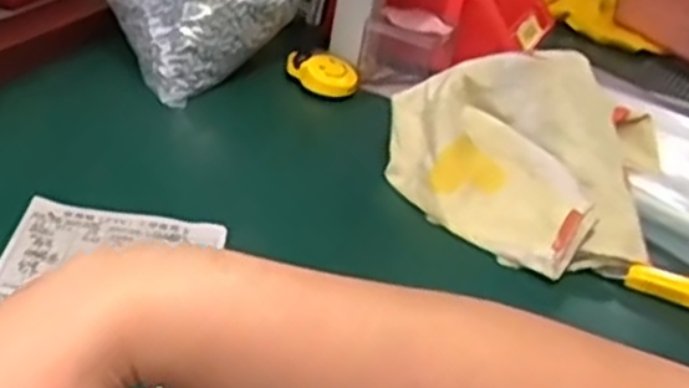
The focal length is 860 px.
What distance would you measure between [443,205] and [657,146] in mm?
172

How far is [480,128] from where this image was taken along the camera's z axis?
0.550 metres

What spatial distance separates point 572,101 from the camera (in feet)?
1.804

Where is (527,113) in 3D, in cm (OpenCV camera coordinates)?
(11.6, -5.1, 55.9)

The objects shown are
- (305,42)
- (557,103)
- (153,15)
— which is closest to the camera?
(557,103)

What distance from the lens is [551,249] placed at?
0.486 meters

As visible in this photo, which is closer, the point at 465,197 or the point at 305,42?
the point at 465,197

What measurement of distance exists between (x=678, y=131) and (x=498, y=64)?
151 mm

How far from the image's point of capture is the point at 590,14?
2.825 feet

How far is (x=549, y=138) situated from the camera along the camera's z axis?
0.535 m

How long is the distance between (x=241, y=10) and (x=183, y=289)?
0.400 metres

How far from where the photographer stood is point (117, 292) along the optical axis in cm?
24.3

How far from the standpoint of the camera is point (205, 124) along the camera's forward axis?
0.637 metres

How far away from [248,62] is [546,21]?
0.263 metres

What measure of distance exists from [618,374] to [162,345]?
159 mm

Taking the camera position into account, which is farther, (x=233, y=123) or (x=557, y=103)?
(x=233, y=123)

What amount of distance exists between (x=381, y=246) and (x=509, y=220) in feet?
0.432

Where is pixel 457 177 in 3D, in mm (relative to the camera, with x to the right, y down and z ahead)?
(66, -10, 520)

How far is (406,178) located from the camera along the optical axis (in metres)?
0.540

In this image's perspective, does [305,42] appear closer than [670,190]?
No

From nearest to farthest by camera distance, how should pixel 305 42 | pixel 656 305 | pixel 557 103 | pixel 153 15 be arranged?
pixel 656 305 < pixel 557 103 < pixel 153 15 < pixel 305 42

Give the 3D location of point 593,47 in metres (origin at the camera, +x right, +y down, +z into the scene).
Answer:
(0.230, -0.135, 0.822)

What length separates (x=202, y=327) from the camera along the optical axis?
9.81 inches
